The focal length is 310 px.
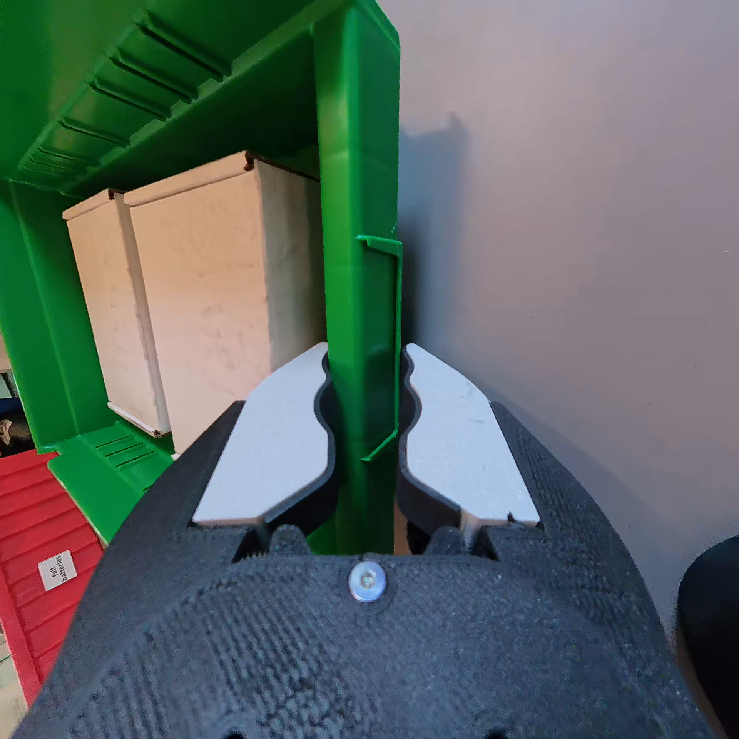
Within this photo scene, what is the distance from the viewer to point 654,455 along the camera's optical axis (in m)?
0.104

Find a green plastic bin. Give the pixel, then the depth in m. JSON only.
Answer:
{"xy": [356, 199], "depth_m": 0.091}

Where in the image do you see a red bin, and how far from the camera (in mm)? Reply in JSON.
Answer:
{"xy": [36, 531], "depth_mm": 430}

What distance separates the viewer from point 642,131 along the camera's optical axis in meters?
0.090

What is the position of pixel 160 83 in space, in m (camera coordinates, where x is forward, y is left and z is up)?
(0.114, 0.077, 0.105)

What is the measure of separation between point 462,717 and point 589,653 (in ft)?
0.065

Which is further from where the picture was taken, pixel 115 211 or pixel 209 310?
pixel 115 211

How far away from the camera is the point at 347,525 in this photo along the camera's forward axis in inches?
4.76

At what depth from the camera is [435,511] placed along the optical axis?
2.68 inches

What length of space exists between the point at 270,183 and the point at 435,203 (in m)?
0.066

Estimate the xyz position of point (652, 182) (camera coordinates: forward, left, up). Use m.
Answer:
(0.091, -0.083, 0.055)

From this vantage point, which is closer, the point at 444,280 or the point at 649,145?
the point at 649,145

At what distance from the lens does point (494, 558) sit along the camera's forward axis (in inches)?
2.27

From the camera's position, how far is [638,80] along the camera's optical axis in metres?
0.088

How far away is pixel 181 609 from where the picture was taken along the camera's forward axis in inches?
1.82

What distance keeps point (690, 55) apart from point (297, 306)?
0.136 metres

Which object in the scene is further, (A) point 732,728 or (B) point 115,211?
(B) point 115,211

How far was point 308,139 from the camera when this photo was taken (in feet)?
0.450

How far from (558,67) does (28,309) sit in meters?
0.345
